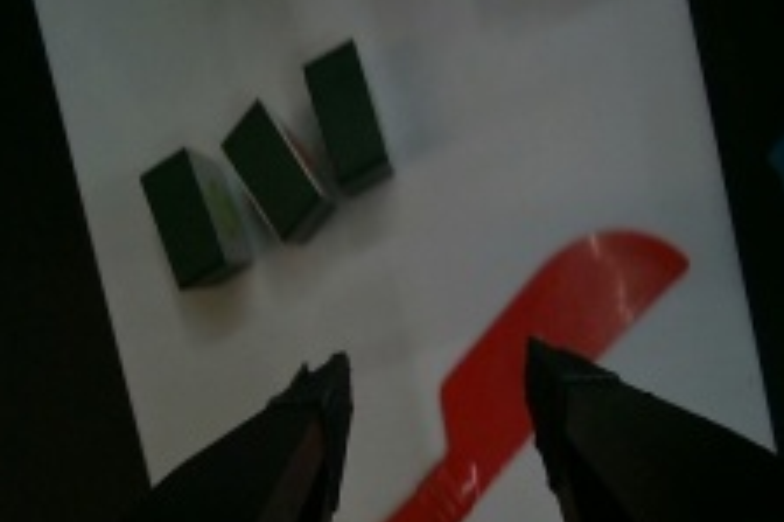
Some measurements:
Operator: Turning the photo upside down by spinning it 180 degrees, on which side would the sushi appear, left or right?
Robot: Right
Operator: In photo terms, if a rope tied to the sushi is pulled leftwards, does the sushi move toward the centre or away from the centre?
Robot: Away from the centre
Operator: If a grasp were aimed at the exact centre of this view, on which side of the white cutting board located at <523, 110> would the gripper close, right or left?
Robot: Left
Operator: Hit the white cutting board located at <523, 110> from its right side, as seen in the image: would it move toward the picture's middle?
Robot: Yes
